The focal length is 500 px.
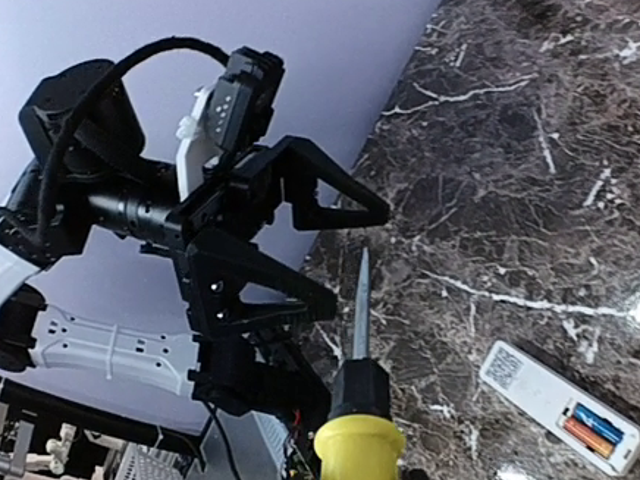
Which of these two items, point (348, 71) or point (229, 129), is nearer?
point (229, 129)

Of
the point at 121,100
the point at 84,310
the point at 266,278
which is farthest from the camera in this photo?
the point at 84,310

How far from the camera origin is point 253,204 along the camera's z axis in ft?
1.01

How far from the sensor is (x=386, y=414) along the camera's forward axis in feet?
0.32

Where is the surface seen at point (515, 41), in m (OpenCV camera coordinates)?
(0.228, -0.235, 0.531)

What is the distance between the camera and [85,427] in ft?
2.38

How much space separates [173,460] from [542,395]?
723mm

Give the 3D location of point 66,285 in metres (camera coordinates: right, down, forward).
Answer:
(-0.365, 0.065, 0.662)

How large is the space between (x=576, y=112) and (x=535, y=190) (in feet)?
0.28

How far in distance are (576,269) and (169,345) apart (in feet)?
1.39

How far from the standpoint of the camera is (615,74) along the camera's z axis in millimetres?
391

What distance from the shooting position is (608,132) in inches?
14.96

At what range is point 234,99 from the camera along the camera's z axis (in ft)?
0.80

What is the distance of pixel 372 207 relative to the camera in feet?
1.06

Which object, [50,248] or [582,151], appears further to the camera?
[582,151]

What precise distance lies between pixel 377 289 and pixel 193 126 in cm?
36.8

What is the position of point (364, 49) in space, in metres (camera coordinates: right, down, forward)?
(0.068, -0.300, 0.751)

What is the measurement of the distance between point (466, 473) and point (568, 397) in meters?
0.12

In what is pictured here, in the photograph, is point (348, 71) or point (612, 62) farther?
point (348, 71)

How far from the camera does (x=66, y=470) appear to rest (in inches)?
45.90

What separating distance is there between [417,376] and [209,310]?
271mm

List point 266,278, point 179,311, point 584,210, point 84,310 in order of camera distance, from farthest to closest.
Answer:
point 179,311 > point 84,310 > point 584,210 > point 266,278

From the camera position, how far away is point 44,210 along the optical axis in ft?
0.99
